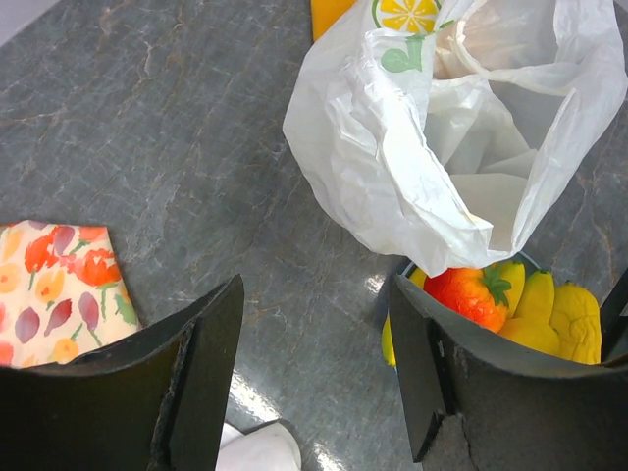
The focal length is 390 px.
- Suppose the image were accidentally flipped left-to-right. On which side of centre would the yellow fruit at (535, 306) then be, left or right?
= left
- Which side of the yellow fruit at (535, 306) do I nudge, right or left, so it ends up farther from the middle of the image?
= left
